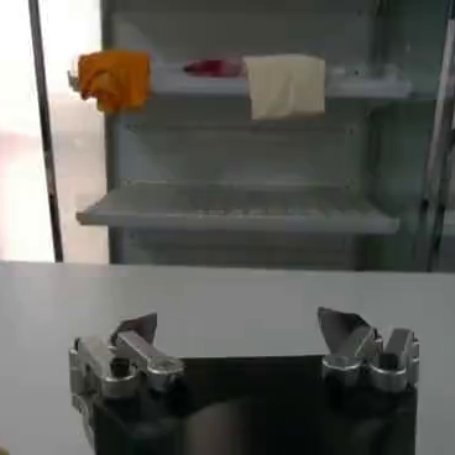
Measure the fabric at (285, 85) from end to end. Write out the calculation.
Actual size ≈ 19.0 cm
Edge pixels: (250, 88), (324, 83)
Size in pixels = √((324 − 250)² + (88 − 83)²) = 74 px
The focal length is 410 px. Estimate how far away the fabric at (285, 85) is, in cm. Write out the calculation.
Depth = focal length × actual size / size in pixels = 410 × 19.0 / 74 = 105.3 cm
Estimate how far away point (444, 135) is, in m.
0.960
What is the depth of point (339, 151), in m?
1.456
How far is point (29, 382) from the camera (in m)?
0.350
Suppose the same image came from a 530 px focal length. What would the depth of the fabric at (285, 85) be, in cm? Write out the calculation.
Depth = focal length × actual size / size in pixels = 530 × 19.0 / 74 = 136.1 cm
